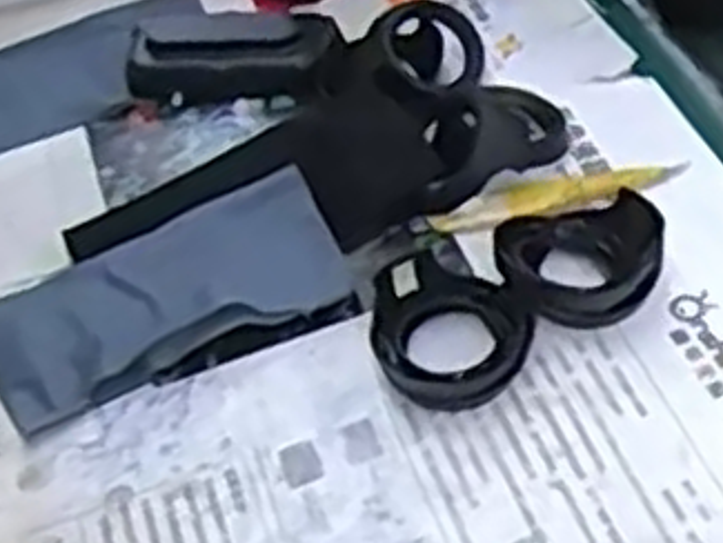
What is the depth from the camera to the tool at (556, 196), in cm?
64.2
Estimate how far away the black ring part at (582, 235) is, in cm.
59.5
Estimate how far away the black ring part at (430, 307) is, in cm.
57.4
